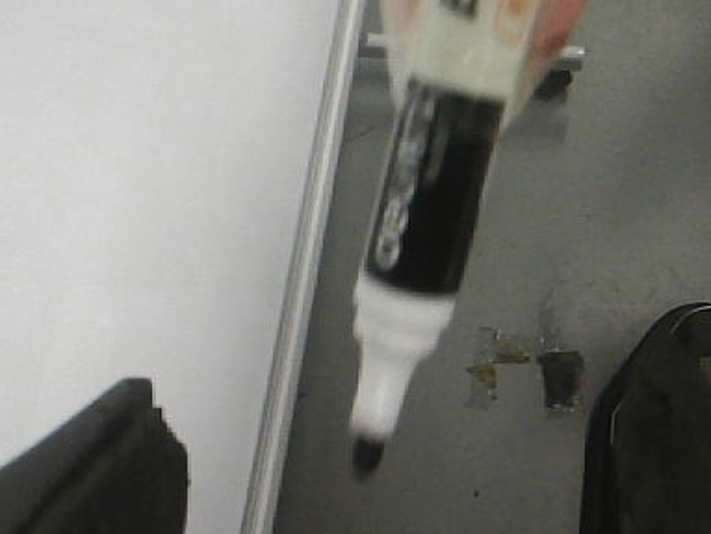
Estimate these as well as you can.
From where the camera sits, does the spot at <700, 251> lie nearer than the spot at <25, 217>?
Nope.
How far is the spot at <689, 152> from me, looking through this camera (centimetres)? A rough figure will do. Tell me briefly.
Looks like 113 cm.
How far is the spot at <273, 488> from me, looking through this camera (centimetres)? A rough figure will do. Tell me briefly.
Estimated at 42 cm.
